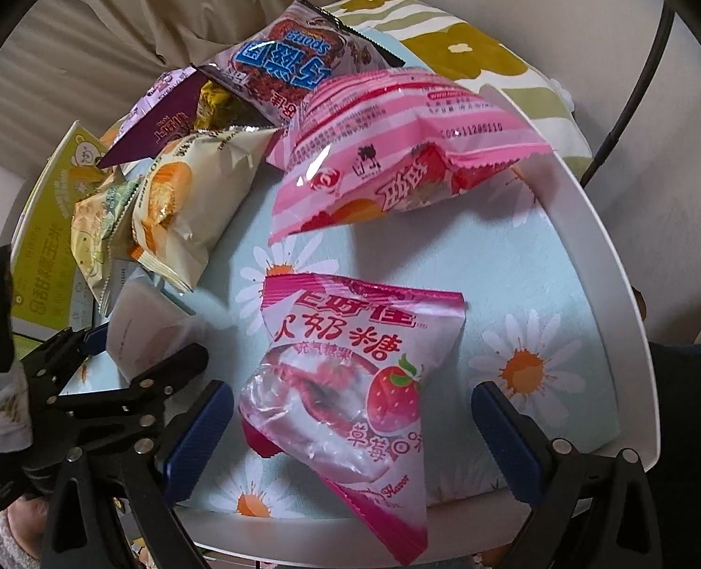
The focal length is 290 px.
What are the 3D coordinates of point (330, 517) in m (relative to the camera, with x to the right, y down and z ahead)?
(-0.009, 0.107, 0.100)

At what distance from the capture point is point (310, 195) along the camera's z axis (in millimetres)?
92

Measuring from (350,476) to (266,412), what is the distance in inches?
1.32

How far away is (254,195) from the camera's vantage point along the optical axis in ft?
0.562

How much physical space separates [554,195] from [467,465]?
12.2 cm

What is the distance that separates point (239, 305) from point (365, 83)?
0.124m

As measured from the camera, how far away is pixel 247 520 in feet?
0.353

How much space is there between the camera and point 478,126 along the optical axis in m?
0.087

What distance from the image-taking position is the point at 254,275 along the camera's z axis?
0.150 metres

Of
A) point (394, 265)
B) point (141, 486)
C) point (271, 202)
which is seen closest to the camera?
point (141, 486)

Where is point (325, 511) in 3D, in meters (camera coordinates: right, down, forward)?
(-0.012, 0.105, 0.102)

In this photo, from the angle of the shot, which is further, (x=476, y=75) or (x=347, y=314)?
(x=476, y=75)

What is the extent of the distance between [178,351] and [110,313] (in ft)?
0.348

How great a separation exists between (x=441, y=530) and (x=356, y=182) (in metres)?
0.133

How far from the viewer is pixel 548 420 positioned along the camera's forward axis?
0.286ft

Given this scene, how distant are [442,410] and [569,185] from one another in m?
0.106

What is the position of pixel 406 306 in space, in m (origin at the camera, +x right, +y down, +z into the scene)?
(0.021, 0.008, 0.107)

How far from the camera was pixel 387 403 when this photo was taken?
0.245 ft

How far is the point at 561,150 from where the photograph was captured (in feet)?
1.071

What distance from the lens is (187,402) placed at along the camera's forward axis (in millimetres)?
140

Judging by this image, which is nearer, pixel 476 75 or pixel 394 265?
pixel 394 265

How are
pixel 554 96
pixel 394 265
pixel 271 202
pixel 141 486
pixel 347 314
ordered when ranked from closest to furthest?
pixel 141 486 < pixel 347 314 < pixel 394 265 < pixel 271 202 < pixel 554 96

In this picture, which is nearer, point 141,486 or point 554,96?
point 141,486
